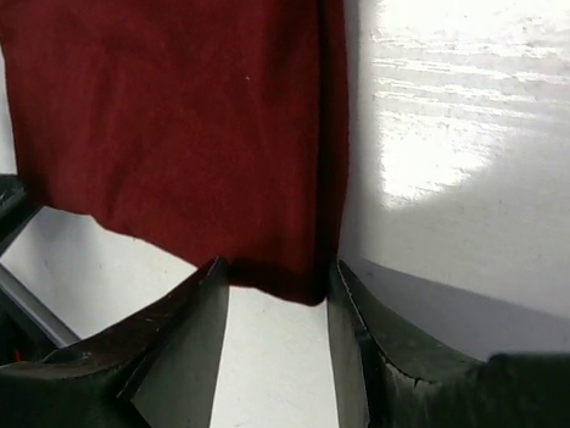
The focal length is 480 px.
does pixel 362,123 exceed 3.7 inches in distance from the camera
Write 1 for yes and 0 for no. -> 1
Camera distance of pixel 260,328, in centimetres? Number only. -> 18.6
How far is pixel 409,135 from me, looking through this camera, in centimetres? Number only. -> 12.0
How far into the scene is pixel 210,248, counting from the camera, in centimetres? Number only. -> 17.1
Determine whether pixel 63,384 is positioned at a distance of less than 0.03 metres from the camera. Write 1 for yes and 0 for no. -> 0
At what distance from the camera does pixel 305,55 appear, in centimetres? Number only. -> 12.4
